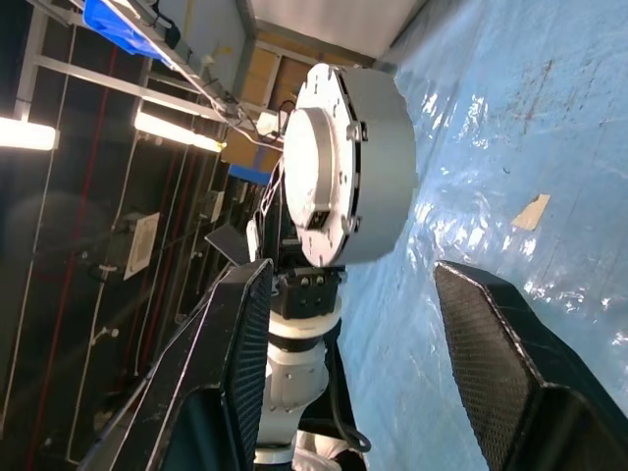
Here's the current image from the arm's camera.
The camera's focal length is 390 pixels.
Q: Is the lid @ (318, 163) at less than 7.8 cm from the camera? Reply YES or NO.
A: NO
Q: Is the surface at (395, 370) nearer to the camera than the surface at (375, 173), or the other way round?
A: The surface at (375, 173)
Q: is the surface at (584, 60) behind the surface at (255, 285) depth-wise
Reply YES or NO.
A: YES
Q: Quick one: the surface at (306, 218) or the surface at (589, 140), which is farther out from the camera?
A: The surface at (589, 140)
